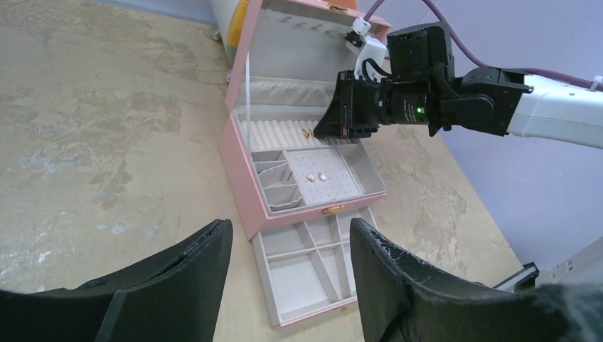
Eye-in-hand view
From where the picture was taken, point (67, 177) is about 37 cm away.
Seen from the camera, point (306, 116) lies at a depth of 53 cm.
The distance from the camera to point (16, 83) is 41 cm.
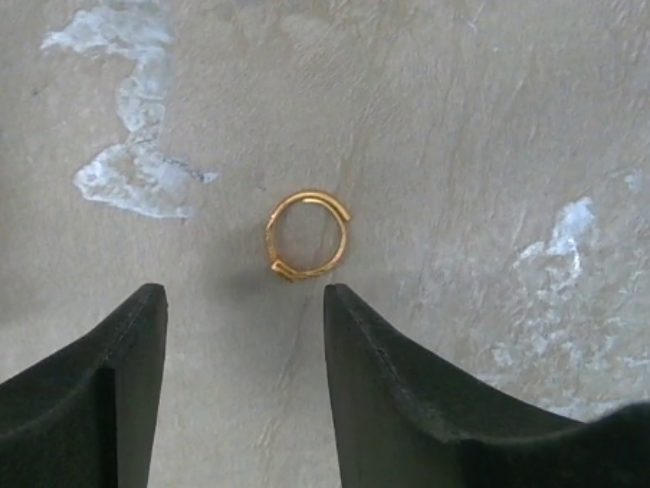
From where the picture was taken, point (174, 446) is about 18 cm away.
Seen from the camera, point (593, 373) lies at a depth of 18 cm.
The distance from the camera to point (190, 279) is 17 cm.
